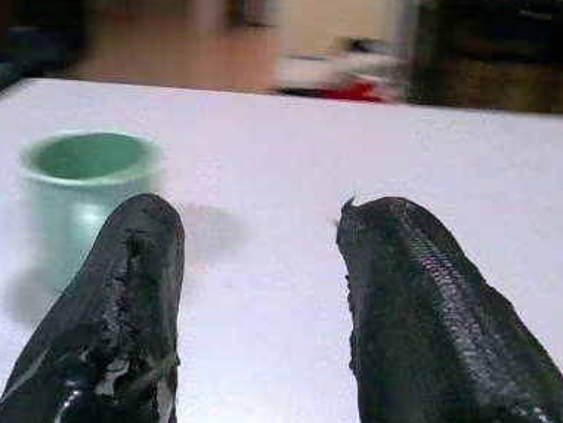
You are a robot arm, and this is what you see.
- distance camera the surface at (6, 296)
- 35.6 centimetres
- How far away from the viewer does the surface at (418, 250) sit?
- 7.9 centimetres
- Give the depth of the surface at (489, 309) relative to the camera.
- 6.9 centimetres
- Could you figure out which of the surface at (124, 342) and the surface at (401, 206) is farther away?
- The surface at (401, 206)
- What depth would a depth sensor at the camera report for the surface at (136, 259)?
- 7.8 centimetres
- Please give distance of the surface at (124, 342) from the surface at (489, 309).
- 4.0 centimetres
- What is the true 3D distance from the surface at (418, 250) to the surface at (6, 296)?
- 33.7 centimetres
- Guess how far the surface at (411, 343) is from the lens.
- 7.3 centimetres
